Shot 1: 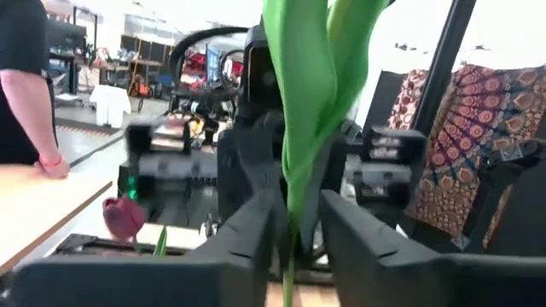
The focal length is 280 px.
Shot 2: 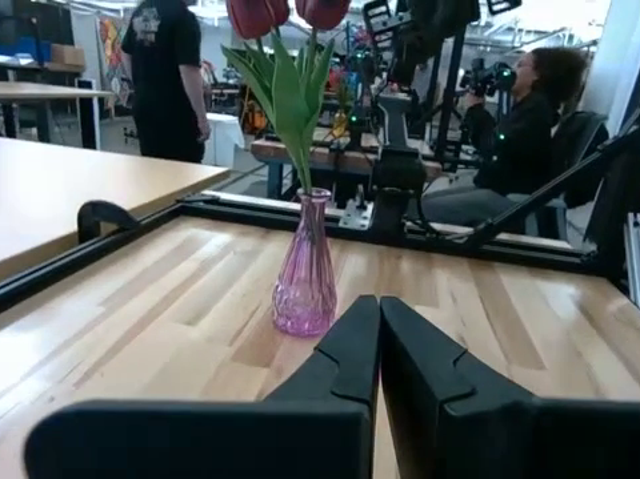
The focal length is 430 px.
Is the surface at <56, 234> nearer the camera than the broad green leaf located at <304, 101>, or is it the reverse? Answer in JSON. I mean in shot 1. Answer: {"estimate": "broad green leaf located at <304, 101>"}
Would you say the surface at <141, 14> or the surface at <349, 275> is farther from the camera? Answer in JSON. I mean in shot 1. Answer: {"estimate": "surface at <141, 14>"}
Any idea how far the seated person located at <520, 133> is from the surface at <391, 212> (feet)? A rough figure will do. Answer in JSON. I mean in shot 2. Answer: {"estimate_ft": 5}
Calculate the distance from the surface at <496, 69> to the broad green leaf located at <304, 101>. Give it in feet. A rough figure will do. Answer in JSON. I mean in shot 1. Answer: {"estimate_ft": 9}
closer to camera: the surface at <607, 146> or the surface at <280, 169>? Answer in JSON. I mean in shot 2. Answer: {"estimate": "surface at <607, 146>"}
